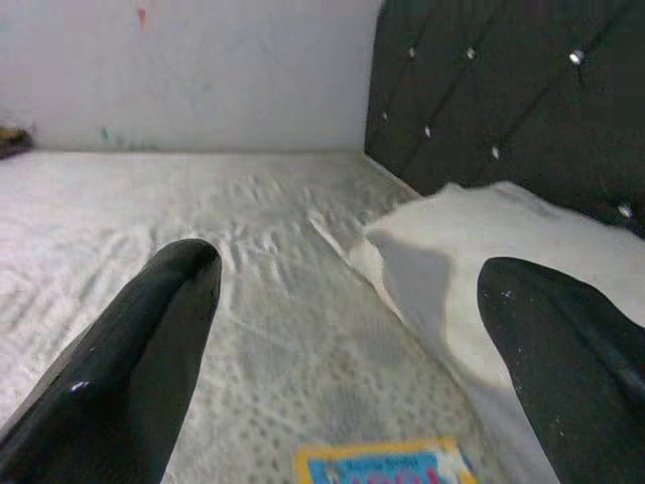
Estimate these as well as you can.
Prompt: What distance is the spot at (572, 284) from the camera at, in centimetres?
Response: About 8.0 centimetres.

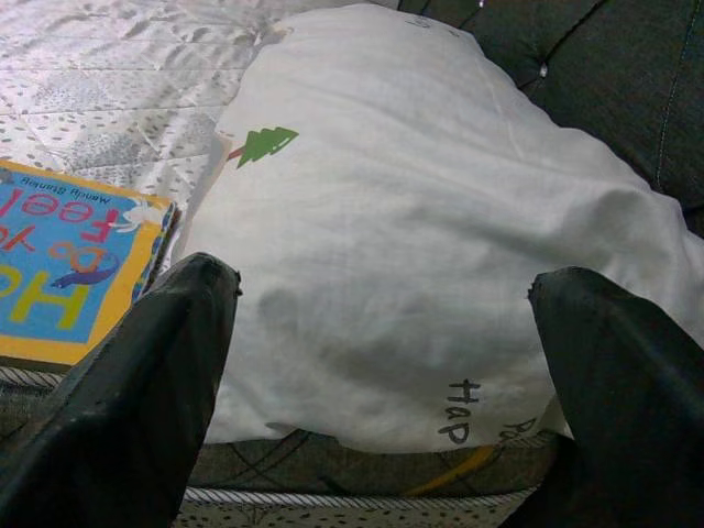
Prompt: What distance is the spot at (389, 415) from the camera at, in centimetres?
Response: About 27.4 centimetres.

